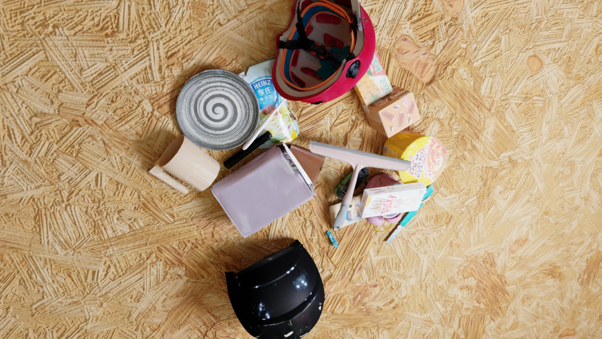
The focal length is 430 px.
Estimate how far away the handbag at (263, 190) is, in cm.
99.3
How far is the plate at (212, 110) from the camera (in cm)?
93.1
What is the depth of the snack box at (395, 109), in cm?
104.3
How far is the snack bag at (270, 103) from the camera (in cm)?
96.7
